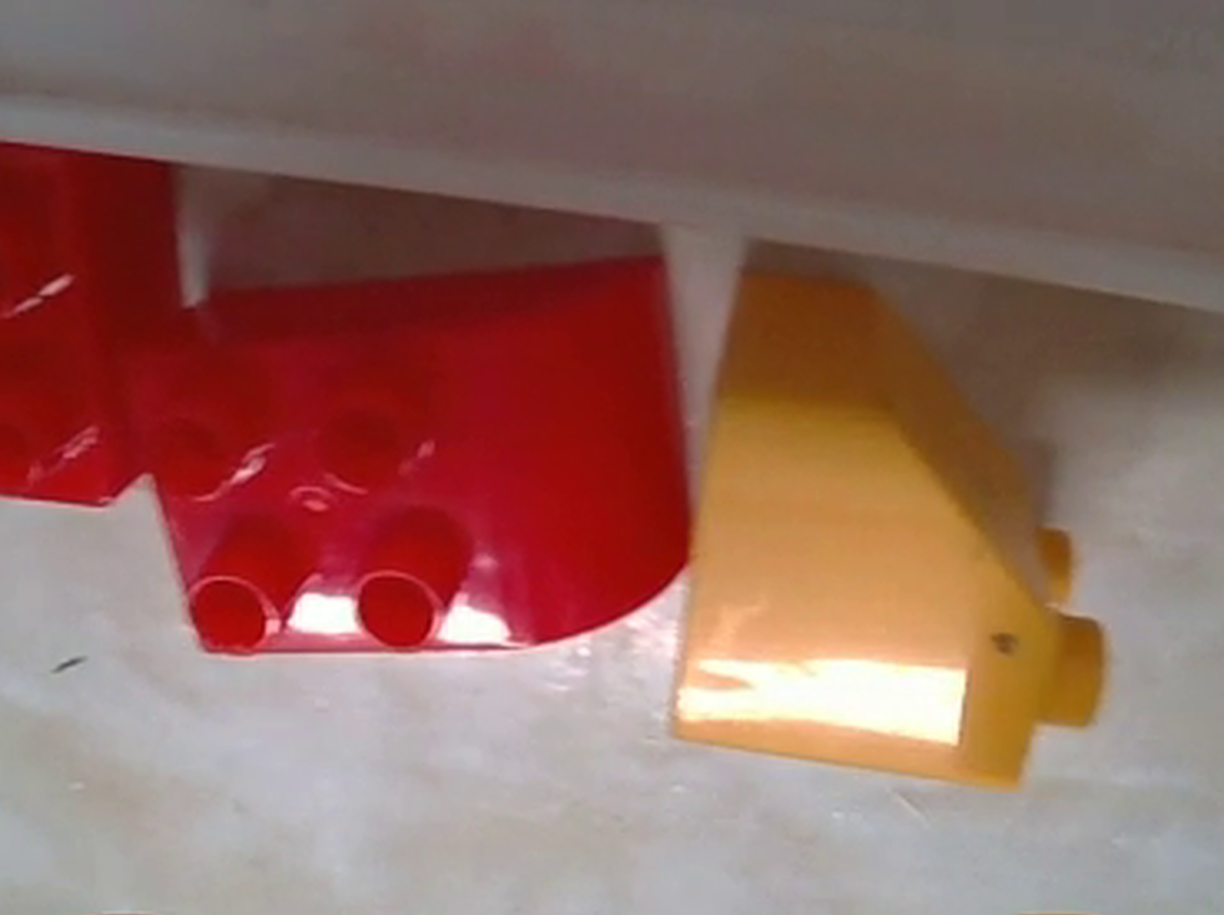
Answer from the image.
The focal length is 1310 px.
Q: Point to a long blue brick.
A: Can't see any long blue brick
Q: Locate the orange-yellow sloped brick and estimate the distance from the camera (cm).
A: (864, 525), 9.7 centimeters
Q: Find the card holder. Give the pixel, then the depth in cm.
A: Not found
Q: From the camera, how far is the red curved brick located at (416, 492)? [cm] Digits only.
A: 11.8
